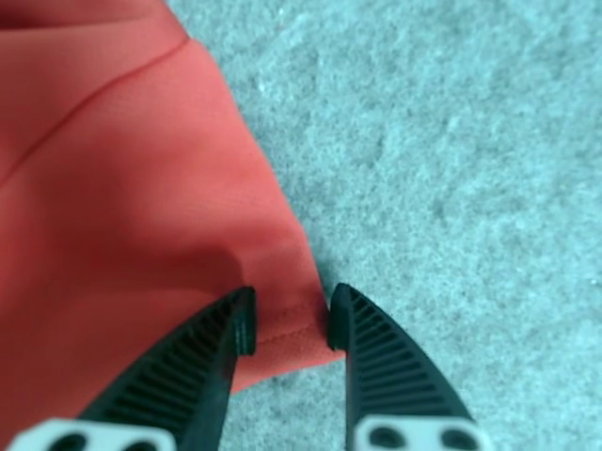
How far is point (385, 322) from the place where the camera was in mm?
106

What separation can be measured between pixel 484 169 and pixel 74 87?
116 mm

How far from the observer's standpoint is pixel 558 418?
0.13 metres

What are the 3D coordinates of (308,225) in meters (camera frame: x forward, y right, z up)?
(0.127, 0.000, 0.000)

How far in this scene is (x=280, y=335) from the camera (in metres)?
0.12

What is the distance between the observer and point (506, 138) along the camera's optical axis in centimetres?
11.6

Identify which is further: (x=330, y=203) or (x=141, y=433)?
(x=330, y=203)

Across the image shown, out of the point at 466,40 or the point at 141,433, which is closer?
the point at 141,433

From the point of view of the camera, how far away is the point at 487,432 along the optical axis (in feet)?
0.43

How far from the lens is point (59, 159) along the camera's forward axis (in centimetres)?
12.3

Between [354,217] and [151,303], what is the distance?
0.07m

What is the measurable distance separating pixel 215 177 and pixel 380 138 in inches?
1.88

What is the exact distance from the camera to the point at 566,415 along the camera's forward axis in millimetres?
127

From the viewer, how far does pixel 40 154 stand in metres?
0.12

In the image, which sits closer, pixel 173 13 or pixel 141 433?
pixel 141 433

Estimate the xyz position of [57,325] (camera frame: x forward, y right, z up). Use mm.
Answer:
(134, -79, -31)

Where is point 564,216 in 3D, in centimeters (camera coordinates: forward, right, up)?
(11.8, 7.1, 0.3)

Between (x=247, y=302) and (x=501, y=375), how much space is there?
0.08m

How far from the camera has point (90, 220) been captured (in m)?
0.13

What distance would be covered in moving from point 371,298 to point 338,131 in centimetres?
5.1
